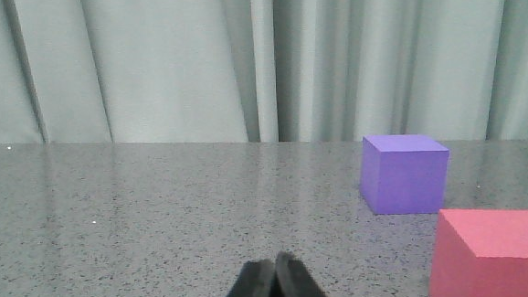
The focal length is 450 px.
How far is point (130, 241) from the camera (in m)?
0.36
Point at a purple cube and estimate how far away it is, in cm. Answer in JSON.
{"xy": [404, 165], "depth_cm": 39.1}
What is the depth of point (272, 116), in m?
0.66
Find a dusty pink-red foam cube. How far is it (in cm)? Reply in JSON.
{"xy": [497, 266], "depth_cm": 21.6}
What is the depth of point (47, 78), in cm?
61.0
